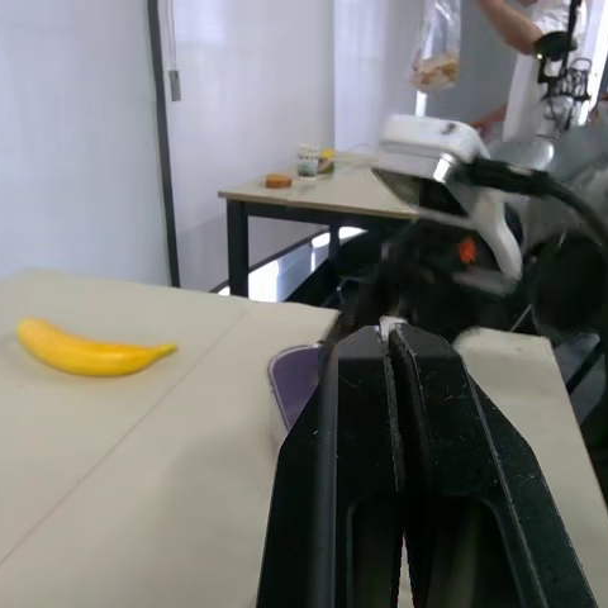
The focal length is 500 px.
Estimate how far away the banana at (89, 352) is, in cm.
54.5
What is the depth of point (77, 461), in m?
0.393
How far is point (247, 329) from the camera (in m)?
0.617
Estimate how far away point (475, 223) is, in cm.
21.4
